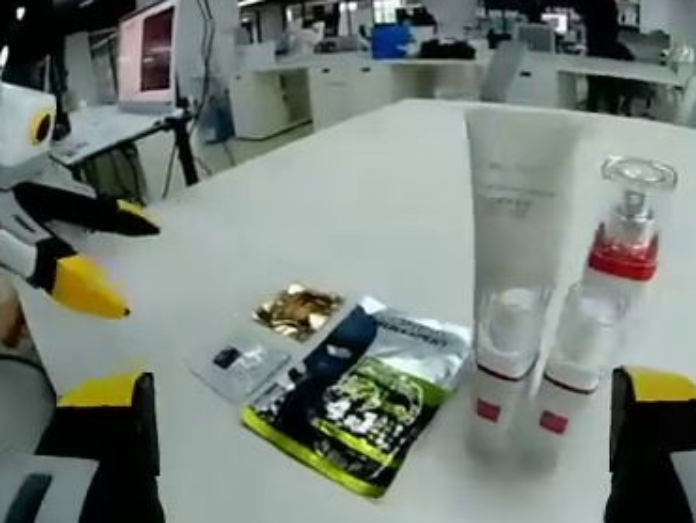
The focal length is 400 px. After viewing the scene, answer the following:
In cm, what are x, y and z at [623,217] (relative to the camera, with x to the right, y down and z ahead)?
(12.9, -1.6, 15.4)

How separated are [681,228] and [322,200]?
19.89 inches

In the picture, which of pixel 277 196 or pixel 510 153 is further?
pixel 277 196

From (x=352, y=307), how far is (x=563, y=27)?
5.218m

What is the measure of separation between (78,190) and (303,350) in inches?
9.18

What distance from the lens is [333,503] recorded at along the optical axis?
20.6 centimetres

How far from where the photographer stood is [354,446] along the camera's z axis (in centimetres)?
23.6

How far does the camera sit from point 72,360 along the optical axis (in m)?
0.323

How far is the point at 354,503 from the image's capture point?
0.205 metres

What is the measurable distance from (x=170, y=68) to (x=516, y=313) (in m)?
0.768

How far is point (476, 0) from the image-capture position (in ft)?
15.502

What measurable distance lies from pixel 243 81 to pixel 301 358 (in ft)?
12.356

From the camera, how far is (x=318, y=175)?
0.675 metres

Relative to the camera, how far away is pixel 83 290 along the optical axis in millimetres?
195

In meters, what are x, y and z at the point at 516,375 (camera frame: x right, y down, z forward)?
(0.077, 0.056, 0.170)

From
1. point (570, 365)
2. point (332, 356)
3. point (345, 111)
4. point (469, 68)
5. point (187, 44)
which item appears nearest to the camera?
point (570, 365)

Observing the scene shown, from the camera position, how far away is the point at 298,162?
0.752m

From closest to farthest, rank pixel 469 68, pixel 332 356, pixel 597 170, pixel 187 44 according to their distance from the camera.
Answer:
pixel 332 356 < pixel 597 170 < pixel 469 68 < pixel 187 44

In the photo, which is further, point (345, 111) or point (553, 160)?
point (345, 111)

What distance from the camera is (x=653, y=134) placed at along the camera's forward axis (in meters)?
0.701

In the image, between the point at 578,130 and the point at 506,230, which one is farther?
the point at 506,230

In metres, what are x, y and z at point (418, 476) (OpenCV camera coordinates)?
(0.039, 0.133, 0.215)

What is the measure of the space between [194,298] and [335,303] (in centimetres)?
15.3
